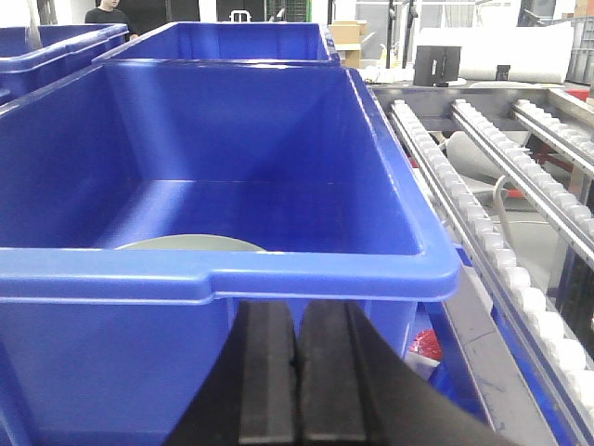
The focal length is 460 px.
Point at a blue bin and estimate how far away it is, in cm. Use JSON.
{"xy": [290, 44], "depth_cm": 102.5}
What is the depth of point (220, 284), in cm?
20.4
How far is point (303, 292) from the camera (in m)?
0.20
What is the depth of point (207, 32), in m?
1.02
